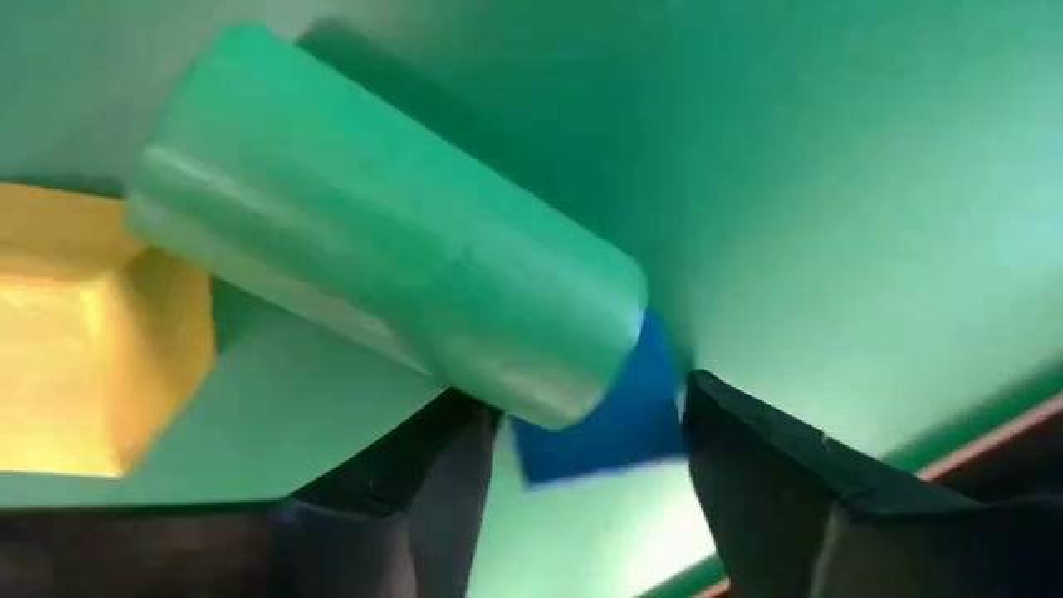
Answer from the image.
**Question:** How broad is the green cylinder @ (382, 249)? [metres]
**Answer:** Probably around 0.030 m.

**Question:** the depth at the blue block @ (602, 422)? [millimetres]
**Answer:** Around 96 mm.

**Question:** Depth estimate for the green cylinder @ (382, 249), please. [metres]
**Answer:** About 0.065 m.

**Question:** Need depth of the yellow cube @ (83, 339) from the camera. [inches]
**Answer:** It's roughly 2.5 in from the lens.

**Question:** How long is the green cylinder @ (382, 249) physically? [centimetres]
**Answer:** Approximately 6.2 cm.

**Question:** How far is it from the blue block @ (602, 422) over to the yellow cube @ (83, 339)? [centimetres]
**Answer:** Best guess: 7.5 cm.

